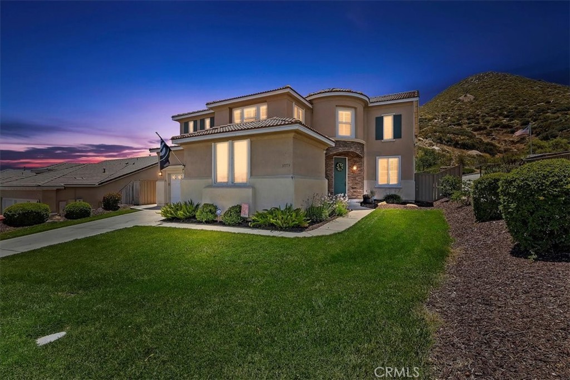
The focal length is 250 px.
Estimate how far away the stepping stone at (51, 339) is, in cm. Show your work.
Edge pixels: (36, 343), (66, 333)
Actual size ≈ 38.1 cm
Apparent size = sqrt((66 - 36)^2 + (343 - 333)^2) = 32 px
Depth = focal length * actual size / apparent size = 250 * 38.1 / 32 = 297.7 cm
